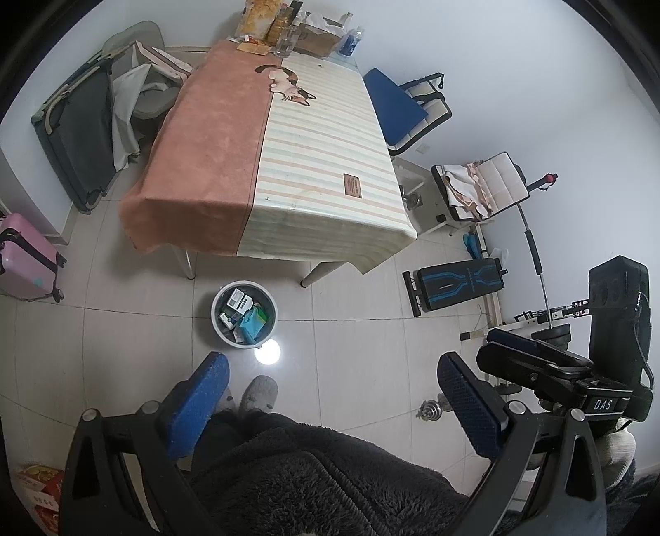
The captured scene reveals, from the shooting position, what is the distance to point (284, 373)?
1105 mm

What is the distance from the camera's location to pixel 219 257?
1122mm

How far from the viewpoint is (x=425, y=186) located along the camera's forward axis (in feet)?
6.893

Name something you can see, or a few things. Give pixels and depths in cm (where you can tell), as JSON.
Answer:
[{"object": "folded cot", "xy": [78, 136]}, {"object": "red carton", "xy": [39, 491]}, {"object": "workout bench", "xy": [458, 285], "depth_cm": 164.9}, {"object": "round grey trash bin", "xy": [244, 313], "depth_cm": 87.1}, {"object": "dark fleece jacket", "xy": [314, 483]}, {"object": "table", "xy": [272, 157], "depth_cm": 55.9}]

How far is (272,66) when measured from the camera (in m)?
0.697

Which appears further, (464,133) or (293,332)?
(464,133)

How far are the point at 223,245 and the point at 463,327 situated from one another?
183.2cm

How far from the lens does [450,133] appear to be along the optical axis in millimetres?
1579

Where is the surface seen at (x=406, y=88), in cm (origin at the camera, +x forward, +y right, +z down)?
(120.5, 47.3, -119.3)

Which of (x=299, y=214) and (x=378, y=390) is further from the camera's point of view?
(x=378, y=390)

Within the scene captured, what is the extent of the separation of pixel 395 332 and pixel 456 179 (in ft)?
3.639

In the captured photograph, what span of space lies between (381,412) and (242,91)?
1.588 meters

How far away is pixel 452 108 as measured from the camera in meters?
1.334

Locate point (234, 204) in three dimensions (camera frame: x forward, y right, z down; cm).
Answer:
(48.8, -20.3, -15.8)

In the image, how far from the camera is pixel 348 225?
0.623 meters

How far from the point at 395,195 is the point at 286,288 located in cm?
72.5

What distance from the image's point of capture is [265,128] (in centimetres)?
57.9

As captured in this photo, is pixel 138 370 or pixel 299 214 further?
pixel 138 370
